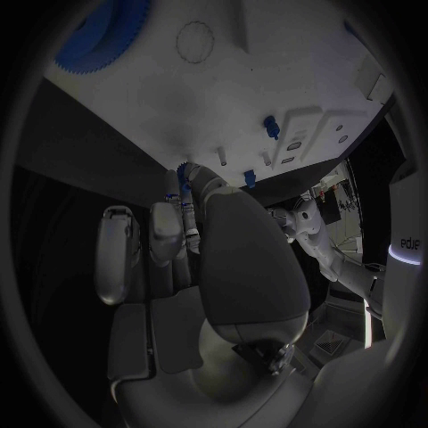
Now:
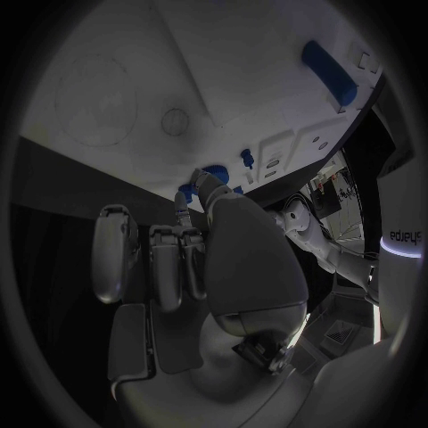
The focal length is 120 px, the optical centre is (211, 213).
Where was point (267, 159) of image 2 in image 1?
[290, 137]
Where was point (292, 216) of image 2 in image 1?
[305, 216]
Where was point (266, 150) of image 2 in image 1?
[292, 123]
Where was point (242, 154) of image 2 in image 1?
[266, 122]
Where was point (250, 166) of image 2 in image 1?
[275, 136]
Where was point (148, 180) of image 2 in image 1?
[145, 132]
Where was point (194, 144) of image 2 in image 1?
[214, 85]
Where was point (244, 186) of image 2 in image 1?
[257, 171]
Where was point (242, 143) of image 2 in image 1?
[268, 105]
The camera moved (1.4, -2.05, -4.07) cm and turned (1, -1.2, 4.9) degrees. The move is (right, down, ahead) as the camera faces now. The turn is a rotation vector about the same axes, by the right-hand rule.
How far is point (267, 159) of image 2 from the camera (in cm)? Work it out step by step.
Match in image 1: (290, 137)
Lens distortion: too large to triangulate
Depth ≈ 16.7 cm
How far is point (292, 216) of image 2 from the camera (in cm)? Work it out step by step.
Match in image 1: (305, 216)
Lens distortion: too large to triangulate
Depth ≈ 32.2 cm
